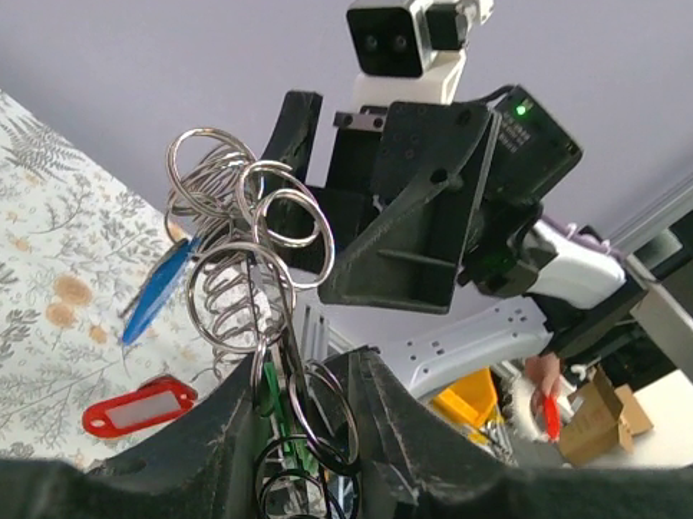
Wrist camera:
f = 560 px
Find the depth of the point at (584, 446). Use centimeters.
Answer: 412 cm
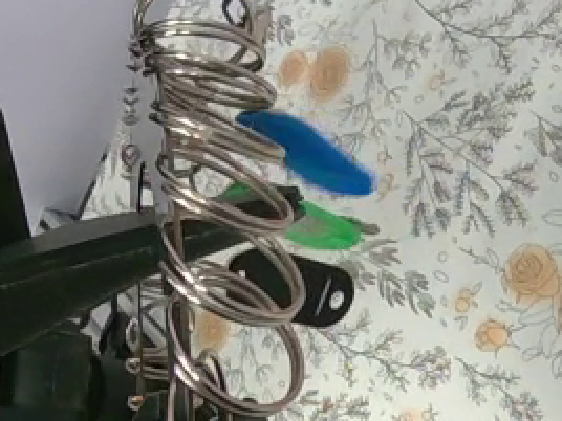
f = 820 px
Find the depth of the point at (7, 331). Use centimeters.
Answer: 16 cm
